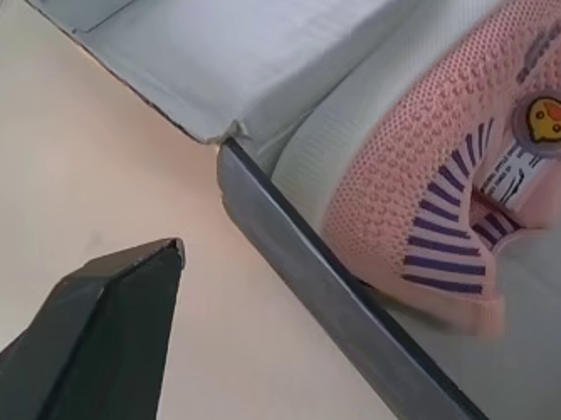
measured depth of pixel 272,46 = 18.8 cm.
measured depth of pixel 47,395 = 6.4 cm.
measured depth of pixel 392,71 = 18.1 cm.
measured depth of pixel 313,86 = 18.3 cm.
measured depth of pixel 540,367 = 19.3 cm.
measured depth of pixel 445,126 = 17.4 cm.
